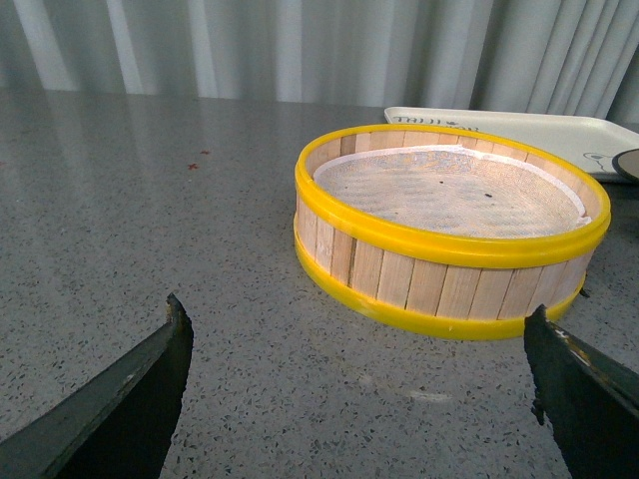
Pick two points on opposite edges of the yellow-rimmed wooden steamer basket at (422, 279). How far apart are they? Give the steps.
Actual span ≈ 18.0 cm
Edge pixels: (296, 203), (589, 259)
Span in the image = √((589 − 296)² + (259 − 203)²) = 298 px
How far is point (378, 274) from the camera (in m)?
0.23
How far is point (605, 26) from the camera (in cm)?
63.6
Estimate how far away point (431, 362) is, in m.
0.22
